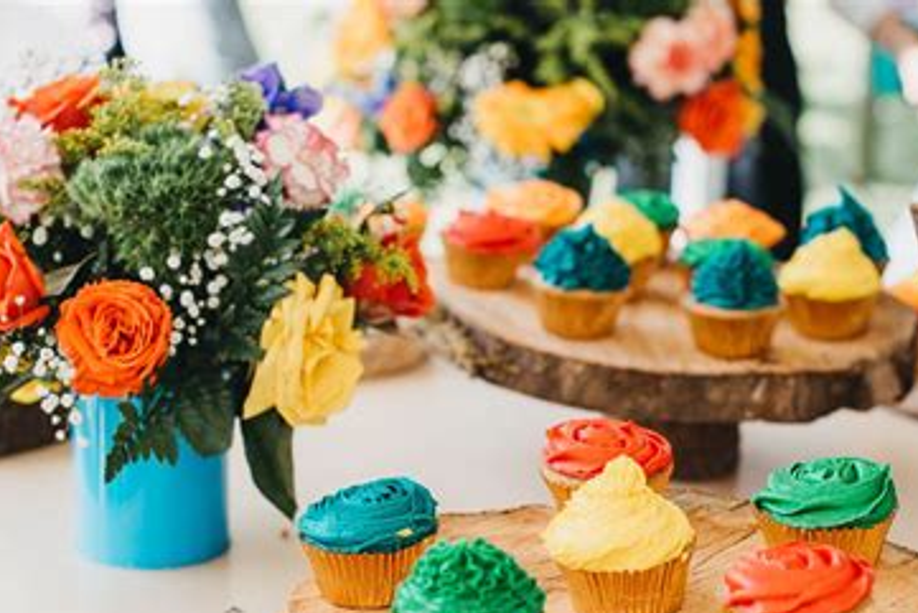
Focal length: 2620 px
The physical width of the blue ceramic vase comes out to 0.08 m.
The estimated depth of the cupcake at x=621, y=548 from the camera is 1.25 m.
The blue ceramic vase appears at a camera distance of 1.50 m.
